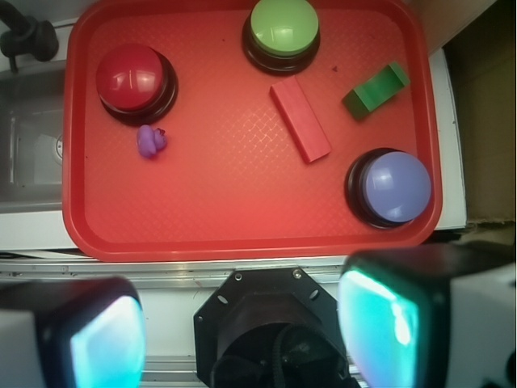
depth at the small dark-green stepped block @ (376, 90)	28.0 centimetres
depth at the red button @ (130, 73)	26.5 centimetres
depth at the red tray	29.5 centimetres
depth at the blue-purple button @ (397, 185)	26.1 centimetres
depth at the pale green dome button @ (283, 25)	27.1 centimetres
